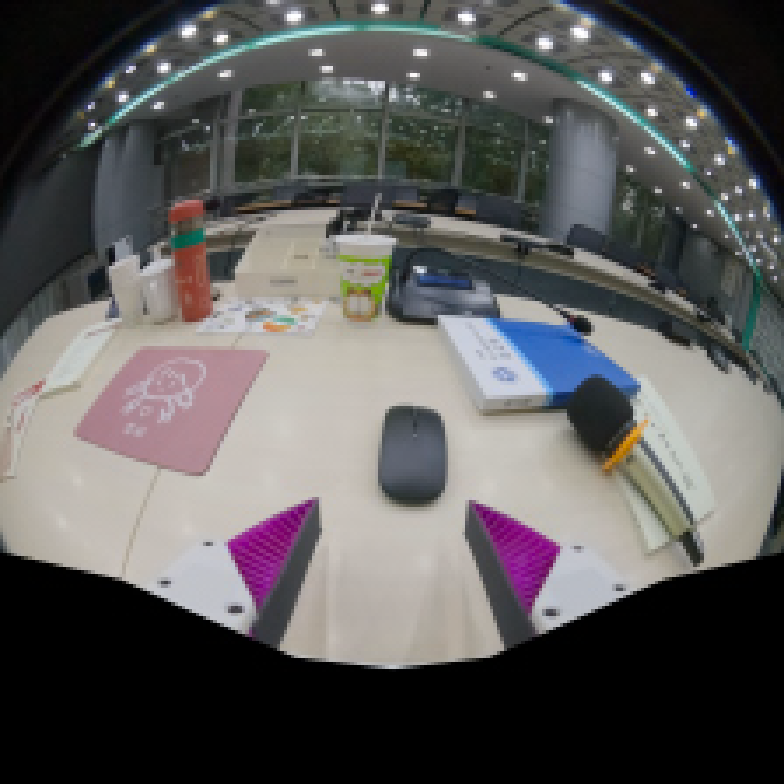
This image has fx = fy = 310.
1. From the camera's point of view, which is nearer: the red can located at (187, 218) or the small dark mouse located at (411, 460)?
the small dark mouse
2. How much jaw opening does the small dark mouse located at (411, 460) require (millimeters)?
about 56 millimeters
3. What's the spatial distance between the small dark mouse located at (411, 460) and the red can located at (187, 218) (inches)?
about 19.5 inches
